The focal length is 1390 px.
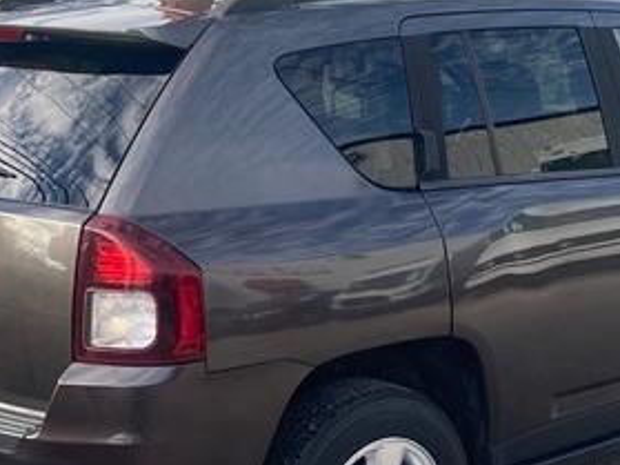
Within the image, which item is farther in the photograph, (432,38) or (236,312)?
(432,38)

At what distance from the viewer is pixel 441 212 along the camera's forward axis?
3792 millimetres

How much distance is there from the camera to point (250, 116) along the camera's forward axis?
11.6 ft

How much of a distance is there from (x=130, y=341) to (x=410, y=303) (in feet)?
2.60

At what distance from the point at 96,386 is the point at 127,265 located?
0.29 meters

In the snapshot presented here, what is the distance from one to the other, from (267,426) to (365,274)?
0.47 metres

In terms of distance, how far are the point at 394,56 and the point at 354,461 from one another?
1141mm

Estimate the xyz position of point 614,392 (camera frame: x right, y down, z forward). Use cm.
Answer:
(95, 50, 430)

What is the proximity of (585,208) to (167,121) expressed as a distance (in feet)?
4.56

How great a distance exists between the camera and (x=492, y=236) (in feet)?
12.7

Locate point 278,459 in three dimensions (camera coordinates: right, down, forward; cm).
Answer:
(-8, 57, 351)

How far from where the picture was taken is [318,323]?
3473mm

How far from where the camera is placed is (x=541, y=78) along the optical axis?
4268 millimetres

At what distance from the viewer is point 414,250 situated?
3.68 m

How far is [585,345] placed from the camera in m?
4.13

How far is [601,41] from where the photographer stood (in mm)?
4467

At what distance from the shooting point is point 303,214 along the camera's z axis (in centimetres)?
352

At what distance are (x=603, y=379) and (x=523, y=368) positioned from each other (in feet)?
1.29

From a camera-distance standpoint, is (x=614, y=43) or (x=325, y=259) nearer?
(x=325, y=259)

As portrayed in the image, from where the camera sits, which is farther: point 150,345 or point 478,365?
point 478,365

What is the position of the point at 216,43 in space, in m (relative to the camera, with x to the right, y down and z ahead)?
(-0.24, -0.48, 3.57)
